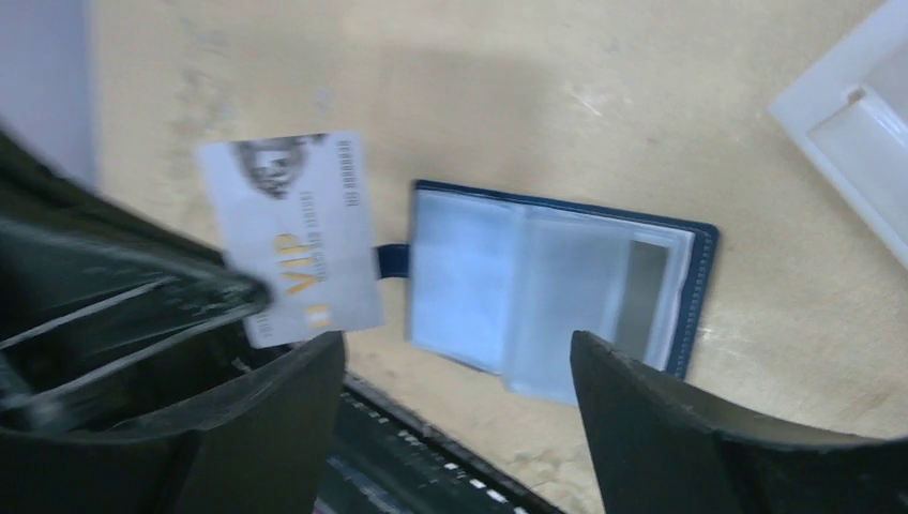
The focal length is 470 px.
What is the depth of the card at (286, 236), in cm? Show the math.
Physical size ~ 5.5 cm
Endpoints: (225, 247), (372, 223)
Apparent size = sqrt((372 - 225)**2 + (247 - 223)**2) = 149 px
Distance = focal length * physical size / apparent size = 470 * 5.5 / 149 = 17.3 cm
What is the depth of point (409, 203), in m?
0.28
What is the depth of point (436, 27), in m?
0.25
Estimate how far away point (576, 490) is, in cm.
25.6
